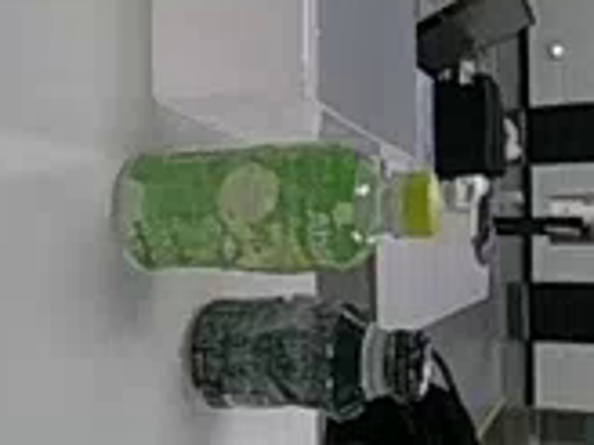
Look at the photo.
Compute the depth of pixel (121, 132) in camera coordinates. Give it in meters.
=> Looks like 0.399 meters.
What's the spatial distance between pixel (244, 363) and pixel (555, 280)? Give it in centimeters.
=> I get 780.4 centimeters.
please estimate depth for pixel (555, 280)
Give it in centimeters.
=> 781.9 centimeters from the camera.
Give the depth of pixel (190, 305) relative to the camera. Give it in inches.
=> The camera is 18.4 inches from pixel (190, 305).
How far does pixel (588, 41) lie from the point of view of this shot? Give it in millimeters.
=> Pixel (588, 41) sits about 7627 millimeters away.
